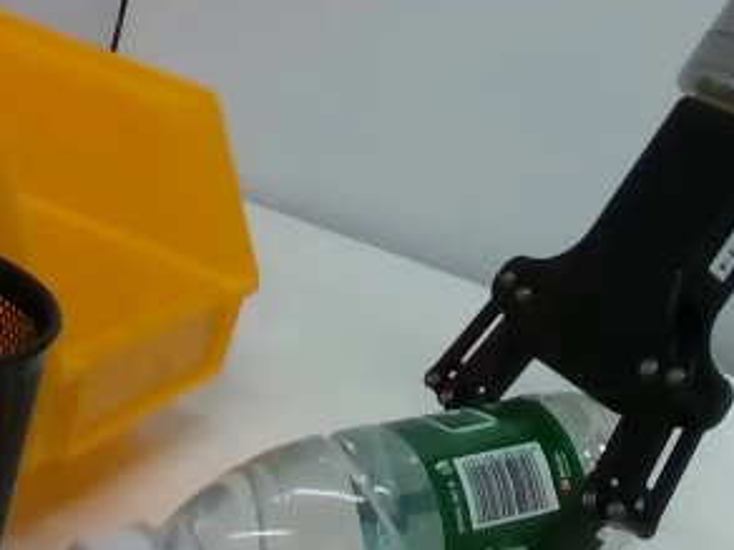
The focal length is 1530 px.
range the surface at (338, 131) to the surface at (109, 69): 349 millimetres.
the surface at (463, 237) depth value: 888 millimetres.
foreground pick, the surface at (559, 448) vs the surface at (531, 3): The surface at (559, 448).
depth to the surface at (725, 480): 675 millimetres.
nearer to lens (the surface at (338, 131) / the surface at (164, 362)): The surface at (164, 362).
the surface at (109, 69) depth: 550 millimetres.
